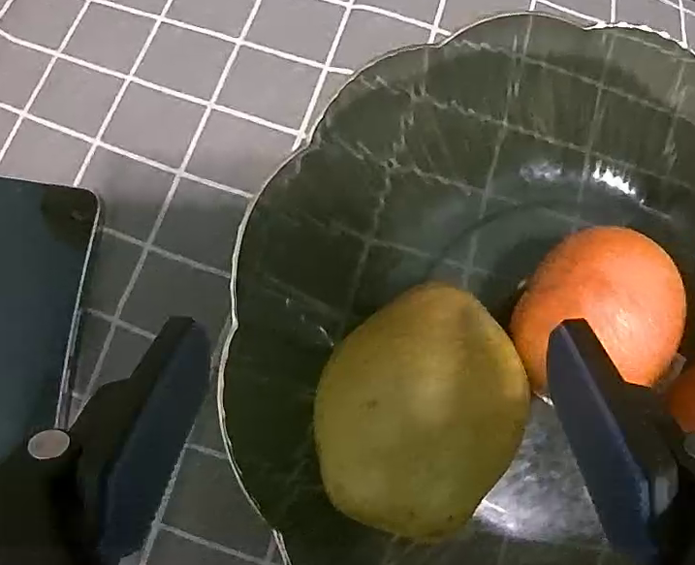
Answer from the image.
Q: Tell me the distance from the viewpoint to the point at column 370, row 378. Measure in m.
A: About 0.160 m.
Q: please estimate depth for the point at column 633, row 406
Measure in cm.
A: About 8.5 cm.
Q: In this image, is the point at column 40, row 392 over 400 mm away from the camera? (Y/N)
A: N.
